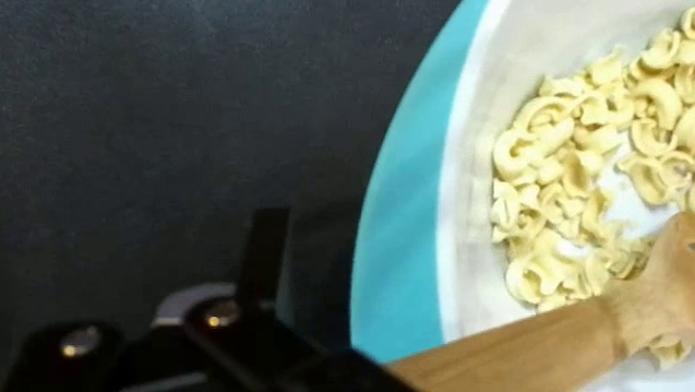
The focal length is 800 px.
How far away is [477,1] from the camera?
0.194 meters

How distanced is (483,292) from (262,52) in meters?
0.136

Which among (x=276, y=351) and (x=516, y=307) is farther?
(x=516, y=307)

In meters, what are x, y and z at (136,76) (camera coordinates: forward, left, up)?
(0.334, 0.088, 0.050)

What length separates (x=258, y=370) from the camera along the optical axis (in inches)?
4.05

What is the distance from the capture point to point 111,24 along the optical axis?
1.089 ft

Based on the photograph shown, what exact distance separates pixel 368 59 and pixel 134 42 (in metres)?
0.099

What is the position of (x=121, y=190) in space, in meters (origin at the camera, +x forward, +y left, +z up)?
(0.335, 0.094, 0.002)

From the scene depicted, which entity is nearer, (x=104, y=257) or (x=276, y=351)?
(x=276, y=351)

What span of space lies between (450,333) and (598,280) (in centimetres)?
17.5

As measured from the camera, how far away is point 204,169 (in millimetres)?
339

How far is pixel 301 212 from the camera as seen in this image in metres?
0.345

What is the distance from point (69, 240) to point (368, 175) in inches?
5.01

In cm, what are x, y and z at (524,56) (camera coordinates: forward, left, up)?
(29.4, -6.6, 5.2)

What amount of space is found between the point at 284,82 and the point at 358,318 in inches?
6.66

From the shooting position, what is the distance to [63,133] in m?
0.331

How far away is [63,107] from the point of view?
1.085 ft

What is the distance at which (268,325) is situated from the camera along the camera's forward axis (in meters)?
0.115

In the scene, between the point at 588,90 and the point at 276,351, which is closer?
the point at 276,351

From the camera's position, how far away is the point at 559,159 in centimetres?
33.9

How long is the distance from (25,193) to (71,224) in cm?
2.2
